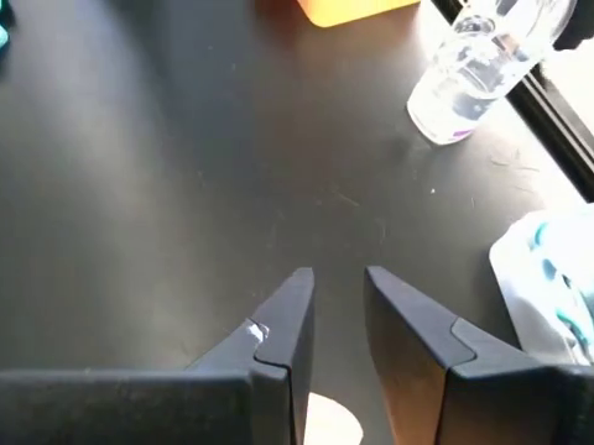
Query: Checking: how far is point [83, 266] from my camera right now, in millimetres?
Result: 364 mm.
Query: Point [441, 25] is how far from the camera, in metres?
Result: 0.519 m.
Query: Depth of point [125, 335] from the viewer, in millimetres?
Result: 347 mm.
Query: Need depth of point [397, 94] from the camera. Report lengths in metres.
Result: 0.470 m.
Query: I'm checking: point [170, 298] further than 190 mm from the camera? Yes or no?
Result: Yes.
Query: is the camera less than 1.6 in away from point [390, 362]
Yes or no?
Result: No.
